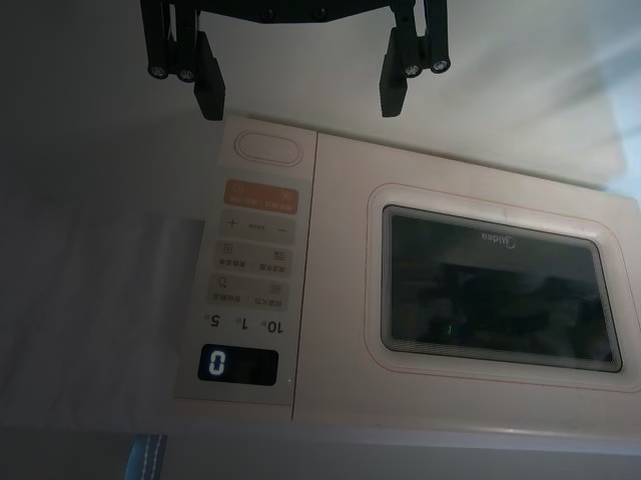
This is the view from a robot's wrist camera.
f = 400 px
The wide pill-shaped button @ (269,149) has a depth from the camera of 33.9 centimetres.
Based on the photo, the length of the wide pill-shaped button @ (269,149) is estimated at 5.9 centimetres.
